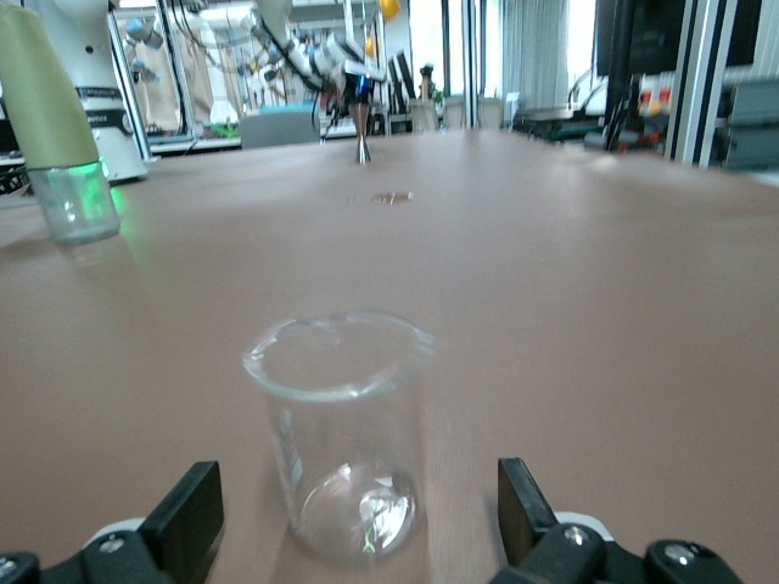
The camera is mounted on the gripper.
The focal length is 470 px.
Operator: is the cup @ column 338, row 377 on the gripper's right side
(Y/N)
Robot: N.
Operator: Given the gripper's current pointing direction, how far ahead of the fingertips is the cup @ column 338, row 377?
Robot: 6.6 cm.
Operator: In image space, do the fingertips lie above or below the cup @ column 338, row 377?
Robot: Below.
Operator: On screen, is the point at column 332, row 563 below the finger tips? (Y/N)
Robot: Y.
